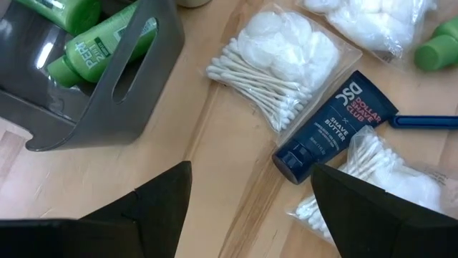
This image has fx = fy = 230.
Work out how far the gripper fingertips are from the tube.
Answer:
8.9 centimetres
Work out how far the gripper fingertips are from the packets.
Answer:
10.2 centimetres
